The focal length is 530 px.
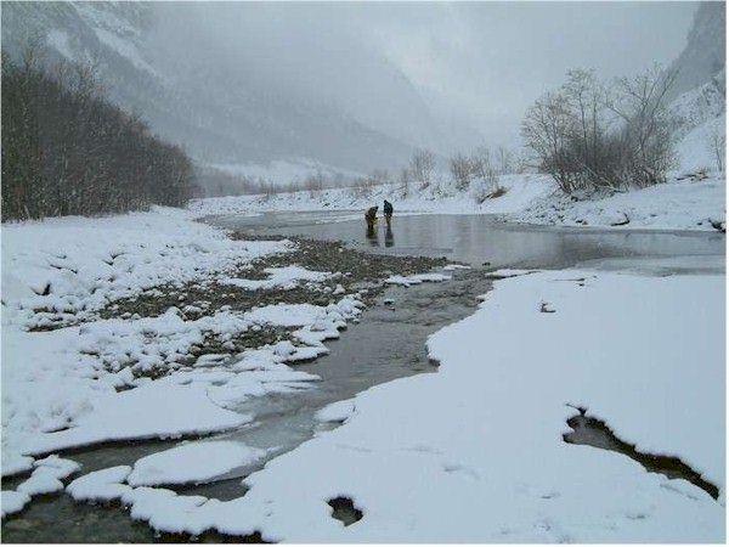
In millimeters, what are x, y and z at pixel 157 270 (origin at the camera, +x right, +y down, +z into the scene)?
(-6502, -95, 16562)

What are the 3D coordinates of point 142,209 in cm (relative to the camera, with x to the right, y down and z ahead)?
(-2041, -587, 4856)

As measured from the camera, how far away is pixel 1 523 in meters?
4.89

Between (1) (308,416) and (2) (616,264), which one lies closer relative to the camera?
(1) (308,416)

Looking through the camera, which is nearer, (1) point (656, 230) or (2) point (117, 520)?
(2) point (117, 520)

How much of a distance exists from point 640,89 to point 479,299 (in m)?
40.1

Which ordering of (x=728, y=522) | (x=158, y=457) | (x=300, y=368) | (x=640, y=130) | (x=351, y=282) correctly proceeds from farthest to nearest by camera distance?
(x=640, y=130) → (x=351, y=282) → (x=300, y=368) → (x=158, y=457) → (x=728, y=522)

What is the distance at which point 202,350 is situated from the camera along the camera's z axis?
9.66 metres

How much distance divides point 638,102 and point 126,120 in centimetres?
5617

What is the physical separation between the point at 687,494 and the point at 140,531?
488 cm

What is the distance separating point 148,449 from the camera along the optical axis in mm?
6277

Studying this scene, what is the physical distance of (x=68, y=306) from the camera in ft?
40.5

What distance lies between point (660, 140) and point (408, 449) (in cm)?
4610

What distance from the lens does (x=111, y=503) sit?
203 inches

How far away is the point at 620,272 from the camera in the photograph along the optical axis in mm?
15953

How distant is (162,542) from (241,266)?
50.0 feet

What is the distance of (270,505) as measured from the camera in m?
4.88

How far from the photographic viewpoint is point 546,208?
44.1 meters

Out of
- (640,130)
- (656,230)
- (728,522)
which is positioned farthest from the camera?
(640,130)

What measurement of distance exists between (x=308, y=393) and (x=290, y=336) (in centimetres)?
286

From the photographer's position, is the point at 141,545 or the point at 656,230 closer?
the point at 141,545

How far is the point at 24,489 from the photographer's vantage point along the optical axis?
17.6ft

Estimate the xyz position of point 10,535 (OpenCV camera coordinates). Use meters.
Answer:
(-3.16, 2.34, 4.71)
